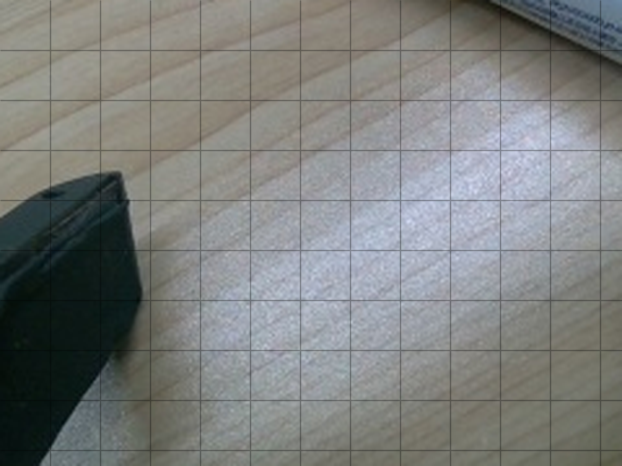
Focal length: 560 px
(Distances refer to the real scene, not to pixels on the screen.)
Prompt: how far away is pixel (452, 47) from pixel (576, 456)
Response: Close to 8.1 centimeters.

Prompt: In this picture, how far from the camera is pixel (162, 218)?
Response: The camera is 10.7 centimeters from pixel (162, 218).

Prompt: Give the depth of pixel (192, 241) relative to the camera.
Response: Around 10.5 centimeters.

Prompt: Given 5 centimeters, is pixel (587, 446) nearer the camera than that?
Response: no

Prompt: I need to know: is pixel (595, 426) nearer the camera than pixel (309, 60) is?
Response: yes

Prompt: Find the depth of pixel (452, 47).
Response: Estimated at 11.5 centimeters.

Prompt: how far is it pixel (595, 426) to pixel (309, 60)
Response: Straight line: 8.7 centimeters.

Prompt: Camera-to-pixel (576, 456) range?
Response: The camera is 8.7 centimeters from pixel (576, 456).

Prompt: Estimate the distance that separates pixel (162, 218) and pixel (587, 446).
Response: I get 8.3 centimeters.

